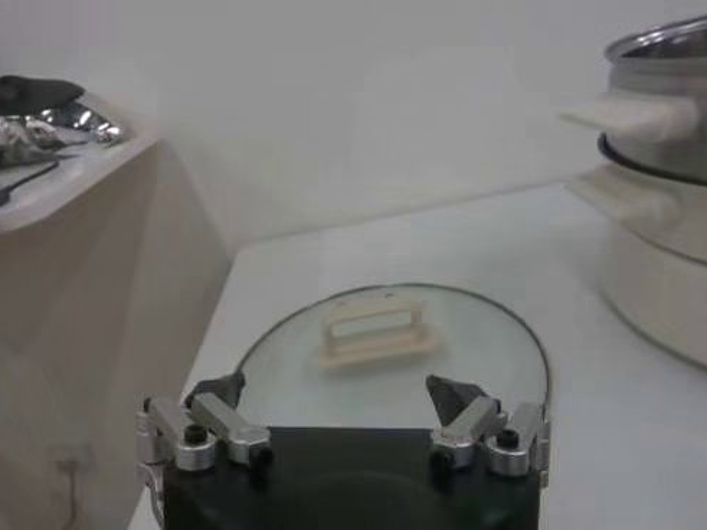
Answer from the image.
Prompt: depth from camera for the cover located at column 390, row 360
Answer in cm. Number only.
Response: 44.1

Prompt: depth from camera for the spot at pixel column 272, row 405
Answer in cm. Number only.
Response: 42.0

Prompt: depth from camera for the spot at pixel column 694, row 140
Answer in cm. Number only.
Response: 30.2

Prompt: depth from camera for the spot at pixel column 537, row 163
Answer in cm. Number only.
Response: 71.5

